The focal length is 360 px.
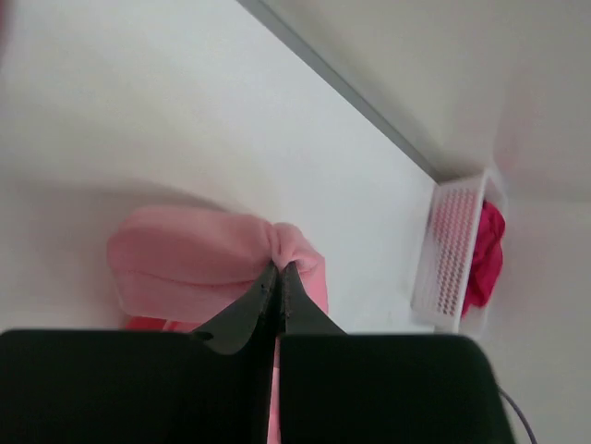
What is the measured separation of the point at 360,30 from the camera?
373mm

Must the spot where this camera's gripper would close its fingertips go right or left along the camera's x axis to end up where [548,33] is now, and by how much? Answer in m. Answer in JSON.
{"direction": "right", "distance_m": 0.224}

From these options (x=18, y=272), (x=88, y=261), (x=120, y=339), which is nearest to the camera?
(x=120, y=339)

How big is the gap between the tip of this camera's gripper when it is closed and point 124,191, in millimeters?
182

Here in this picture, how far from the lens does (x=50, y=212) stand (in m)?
0.239

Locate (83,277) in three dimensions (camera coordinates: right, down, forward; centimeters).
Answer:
(-15.3, 3.7, 26.0)

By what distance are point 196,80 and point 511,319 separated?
2.781 ft

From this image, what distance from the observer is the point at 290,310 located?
0.093 meters

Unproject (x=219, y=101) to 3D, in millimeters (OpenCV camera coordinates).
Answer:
(-70, -114, 332)

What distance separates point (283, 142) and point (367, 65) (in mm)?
148

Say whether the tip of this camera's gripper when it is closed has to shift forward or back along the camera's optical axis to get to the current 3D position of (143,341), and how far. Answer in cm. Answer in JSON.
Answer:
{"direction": "back", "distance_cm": 11.6}

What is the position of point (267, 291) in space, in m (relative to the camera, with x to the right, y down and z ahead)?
(-0.008, 0.020, 0.108)

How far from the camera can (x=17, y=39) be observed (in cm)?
21.5

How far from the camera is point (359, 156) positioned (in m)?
0.532

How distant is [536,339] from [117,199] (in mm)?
884

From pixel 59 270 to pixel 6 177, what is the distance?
0.224ft

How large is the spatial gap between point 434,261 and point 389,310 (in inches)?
5.95

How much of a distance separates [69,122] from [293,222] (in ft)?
0.824

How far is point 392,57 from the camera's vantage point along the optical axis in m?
0.407

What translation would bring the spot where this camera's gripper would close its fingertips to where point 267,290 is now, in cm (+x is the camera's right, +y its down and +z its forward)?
(-0.2, 0.3, -4.1)

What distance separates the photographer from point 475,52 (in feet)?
1.178

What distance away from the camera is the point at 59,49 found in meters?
0.232

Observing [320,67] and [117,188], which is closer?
[117,188]

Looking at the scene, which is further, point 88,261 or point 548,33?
point 548,33

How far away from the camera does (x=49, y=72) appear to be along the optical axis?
22.9 cm

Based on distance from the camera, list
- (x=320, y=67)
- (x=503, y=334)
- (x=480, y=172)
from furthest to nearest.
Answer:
(x=503, y=334) > (x=480, y=172) > (x=320, y=67)

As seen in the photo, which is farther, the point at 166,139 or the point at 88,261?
the point at 166,139
